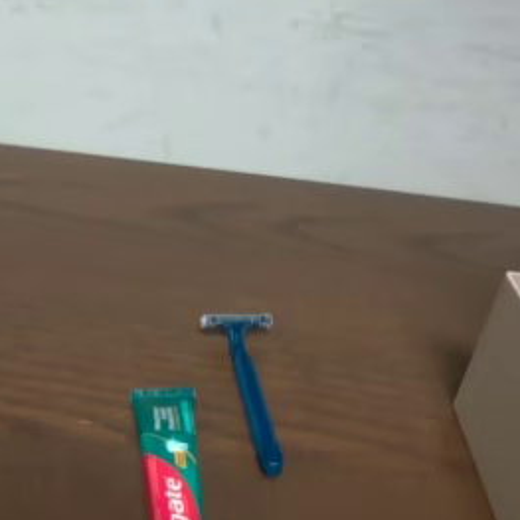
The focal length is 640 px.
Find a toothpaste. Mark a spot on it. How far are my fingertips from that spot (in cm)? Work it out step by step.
Where the fingertips would meet: at (234, 497), depth ≈ 9.5 cm
Toothpaste: at (163, 406), depth ≈ 32.5 cm
Forward = object depth - fingertip depth = 32.5 - 9.5 = 23.0 cm
Right of the fingertips ≈ -3.8 cm
Down from the fingertips ≈ 3.5 cm
Total distance = sqrt(forward^2 + right^2 + down^2) = sqrt(23.0^2 + (-3.8)^2 + 3.5^2) = 23.6 cm
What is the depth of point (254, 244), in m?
0.505
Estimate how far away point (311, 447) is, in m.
0.330
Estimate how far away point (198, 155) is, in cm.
61.3
